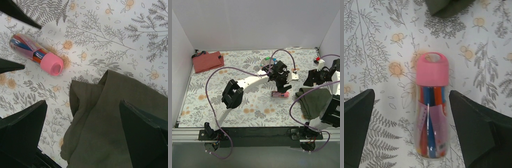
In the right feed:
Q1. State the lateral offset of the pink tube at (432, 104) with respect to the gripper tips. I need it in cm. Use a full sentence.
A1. Seen from the wrist camera, the pink tube at (432, 104) is offset from the fingertips by 2.4 centimeters to the right.

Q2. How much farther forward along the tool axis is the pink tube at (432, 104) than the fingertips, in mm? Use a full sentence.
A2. The pink tube at (432, 104) lies ahead of the gripper tips, along the gripper axis, by 11 millimeters.

